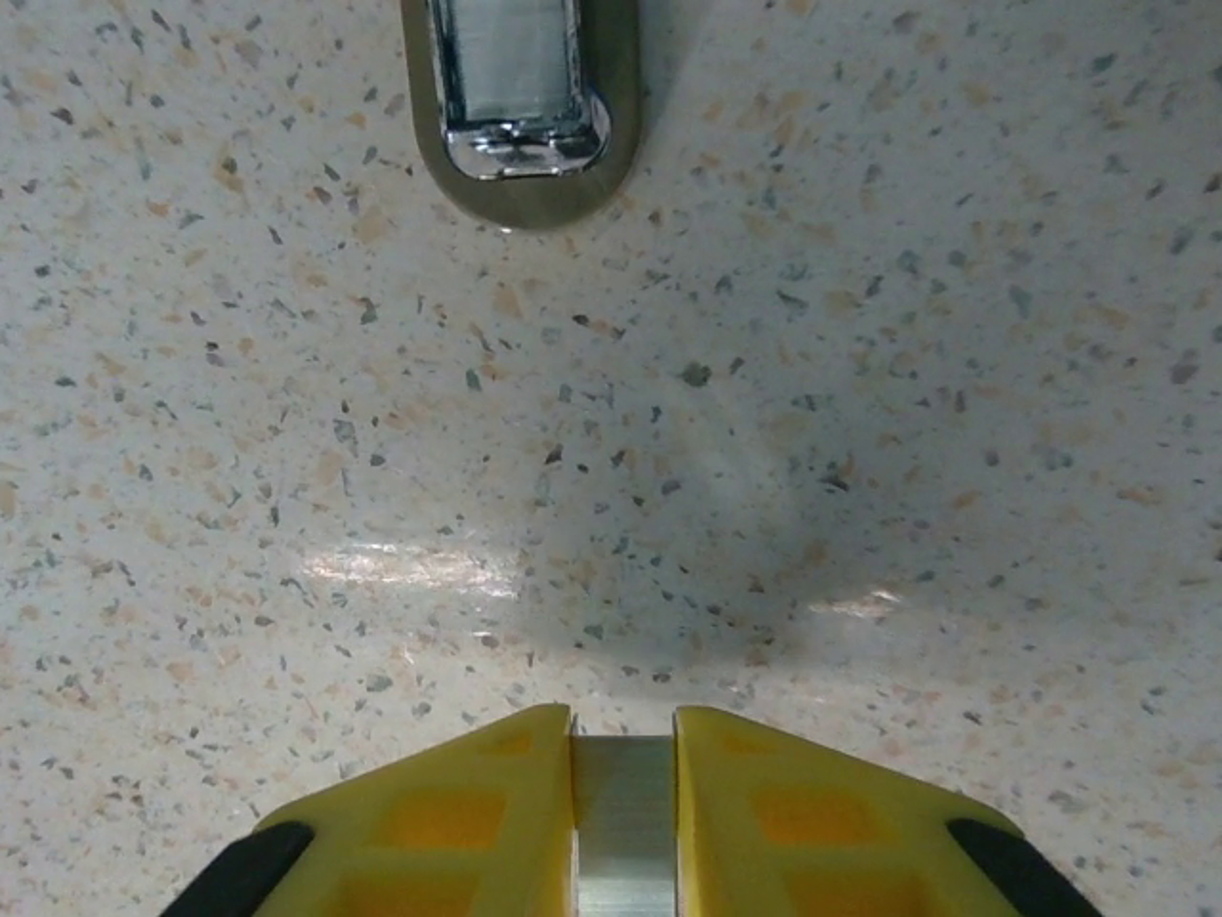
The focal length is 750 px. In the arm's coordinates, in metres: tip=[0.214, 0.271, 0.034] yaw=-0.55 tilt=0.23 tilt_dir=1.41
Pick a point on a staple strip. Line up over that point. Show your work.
Staple strip: pixel (619, 824)
Going straight down, the gripper lands at: (624, 744)
Gap right in the image ~ 0.000 m
Gap up in the image ~ -0.006 m
Image right, in the arm's axes = (cos(yaw), sin(yaw)) = (cos(-0.55), sin(-0.55)) = (0.853, -0.523)
Image up, in the arm's axes = (-sin(yaw), cos(yaw)) = (0.523, 0.853)
Move = gap right * image right + gap up * image up = 0.000 * (0.853, -0.523) + (-0.006) * (0.523, 0.853) = (-0.003, -0.005) m
Goal = tip + move = (0.214, 0.271) + (-0.003, -0.005) = (0.211, 0.266) m
Length of the move = sqrt((-0.003)**2 + (-0.005)**2) = 0.006 m
Lined up already (within 0.02 m)? 0.006 < 0.02, so yes
